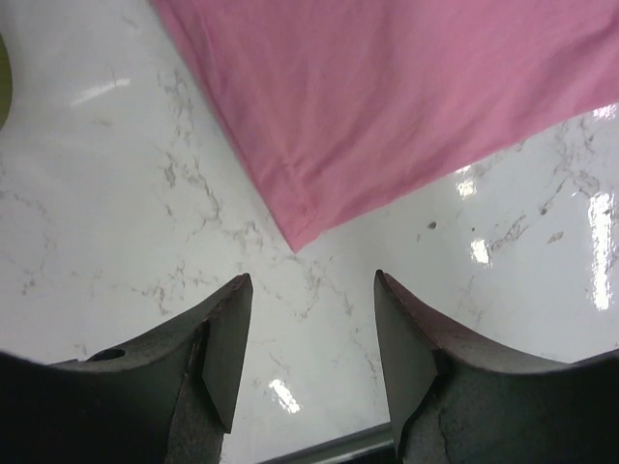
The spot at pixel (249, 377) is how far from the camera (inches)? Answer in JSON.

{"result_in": 11.6}

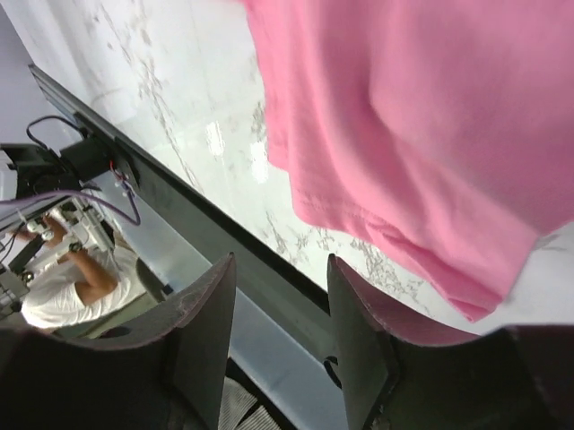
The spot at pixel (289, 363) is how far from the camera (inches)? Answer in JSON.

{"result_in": 20.4}

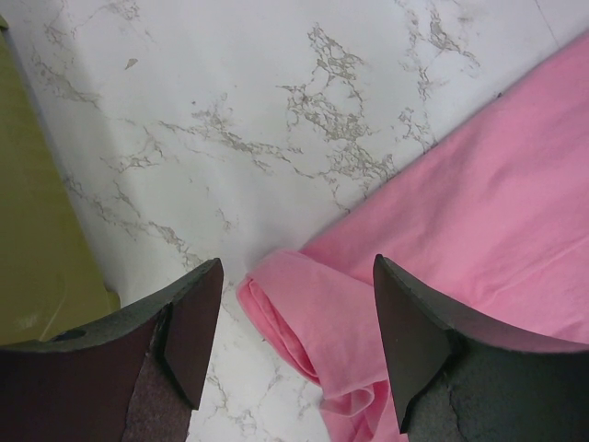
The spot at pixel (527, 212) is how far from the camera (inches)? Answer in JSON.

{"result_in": 10.7}

